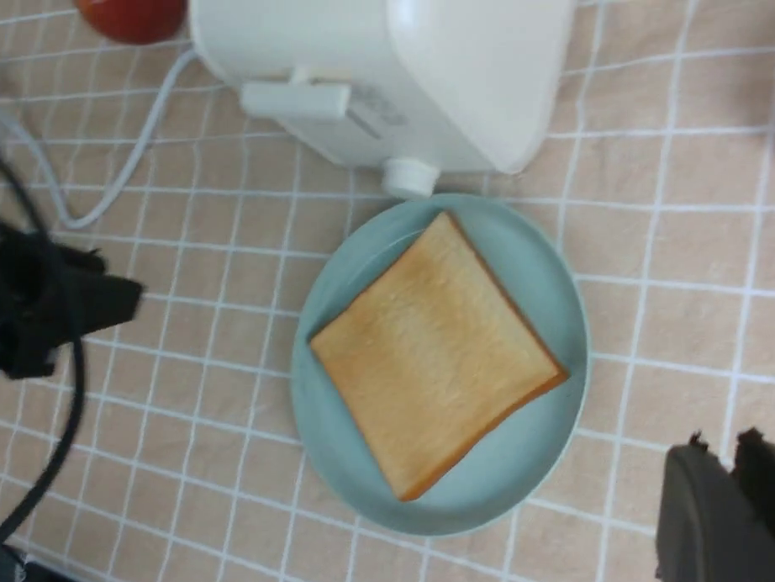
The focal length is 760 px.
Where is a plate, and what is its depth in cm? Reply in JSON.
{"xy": [514, 478], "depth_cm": 40.1}
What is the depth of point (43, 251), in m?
0.365
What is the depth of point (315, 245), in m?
0.501
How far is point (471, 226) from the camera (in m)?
0.437
